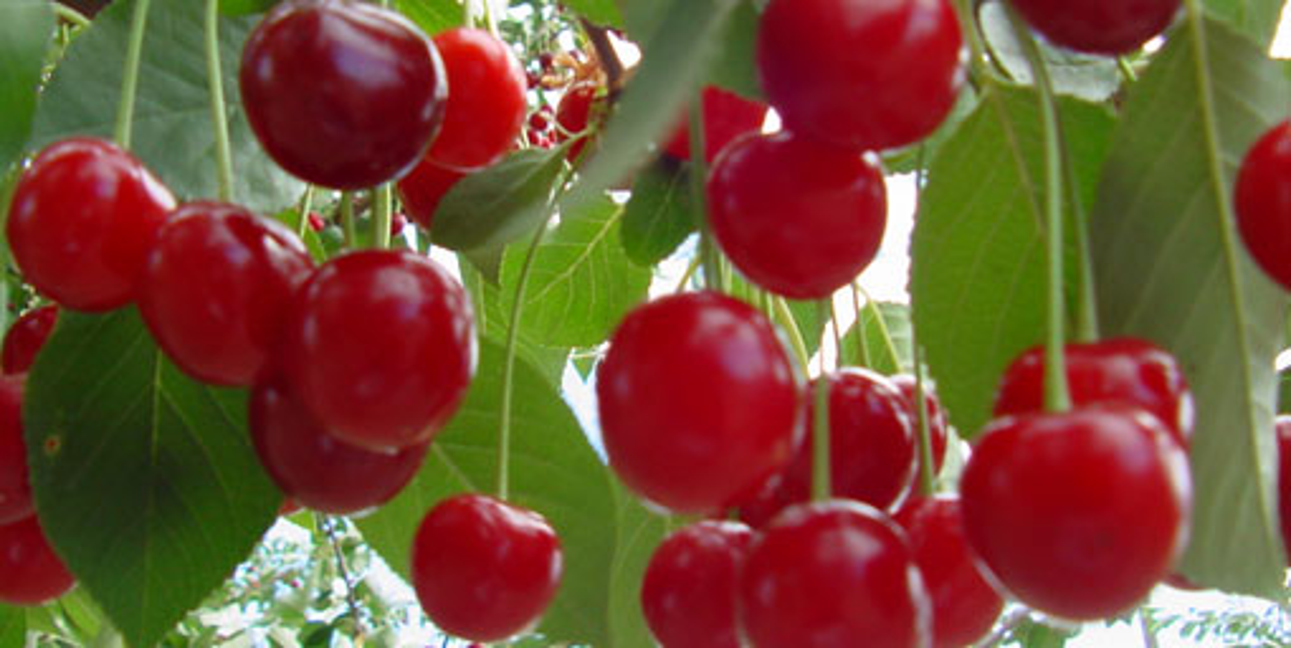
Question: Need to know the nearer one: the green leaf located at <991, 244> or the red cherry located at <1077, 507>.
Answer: the red cherry

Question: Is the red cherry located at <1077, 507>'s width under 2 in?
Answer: yes

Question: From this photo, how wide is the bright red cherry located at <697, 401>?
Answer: ~0.8 in

